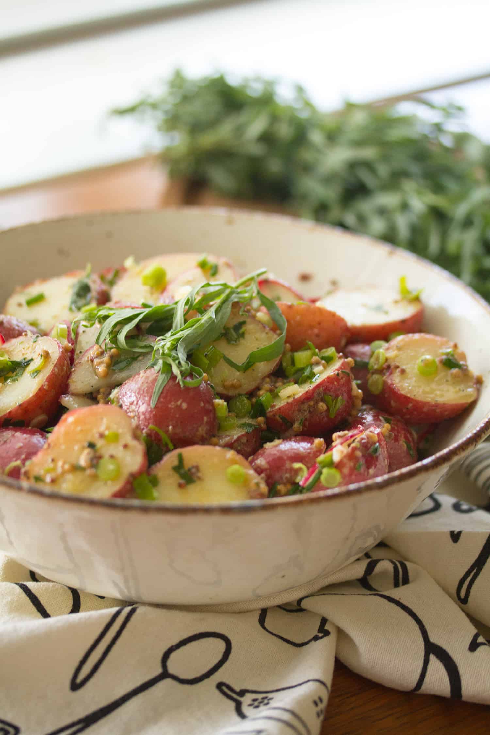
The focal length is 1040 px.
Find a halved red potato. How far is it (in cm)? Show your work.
Pixel: (138, 270)
Opposite edges: (111, 296), (214, 256)
Apparent span = √((214 − 111)² + (296 − 256)²) = 110 px
True span ≈ 5.2 cm
Depth = focal length × true span ÷ apparent span = 1040 × 5.2 ÷ 110 = 49.2 cm
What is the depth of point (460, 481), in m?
0.473
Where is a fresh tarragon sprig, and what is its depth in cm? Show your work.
Pixel: (185, 328)
Opposite edges: (75, 325), (284, 317)
Apparent span = √((284 − 75)² + (325 − 317)²) = 209 px
True span ≈ 8.4 cm
Depth = focal length × true span ÷ apparent span = 1040 × 8.4 ÷ 209 = 41.8 cm
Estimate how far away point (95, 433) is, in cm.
36.2
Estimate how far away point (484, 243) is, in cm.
65.5
